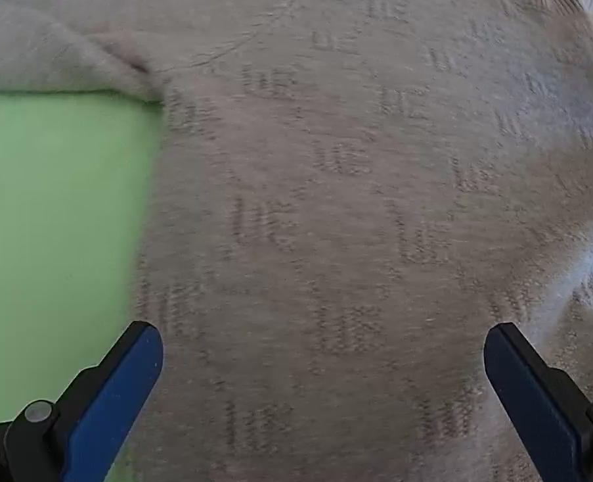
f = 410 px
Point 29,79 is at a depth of 0.167 meters.
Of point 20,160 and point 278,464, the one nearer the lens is point 278,464.
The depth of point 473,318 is 0.140 meters.
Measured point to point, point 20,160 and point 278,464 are 0.174 meters apart.
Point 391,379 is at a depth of 0.134 meters.
